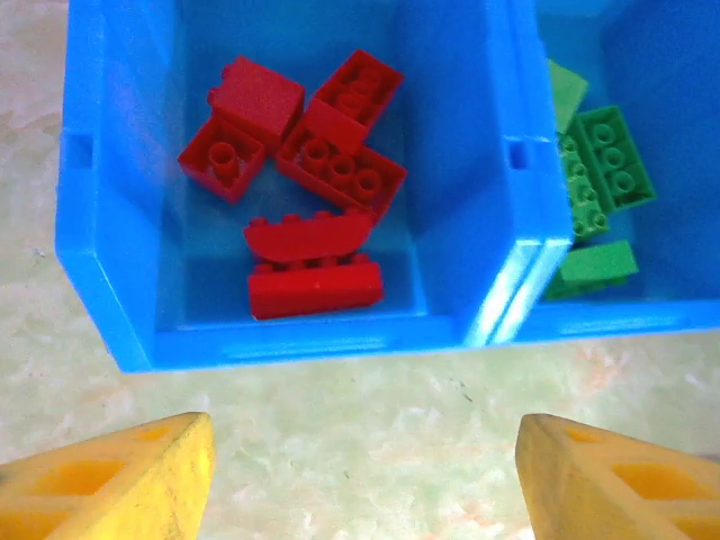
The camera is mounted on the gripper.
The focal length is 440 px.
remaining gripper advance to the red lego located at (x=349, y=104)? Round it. Approx. 18 centimeters
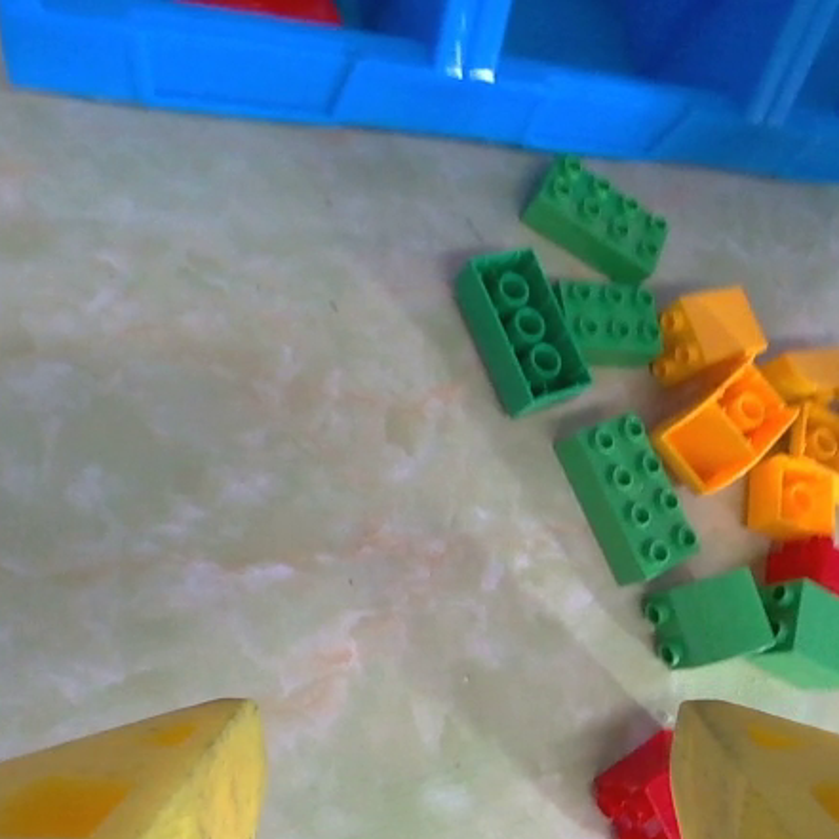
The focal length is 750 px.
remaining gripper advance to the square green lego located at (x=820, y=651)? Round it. Approx. 15 centimeters
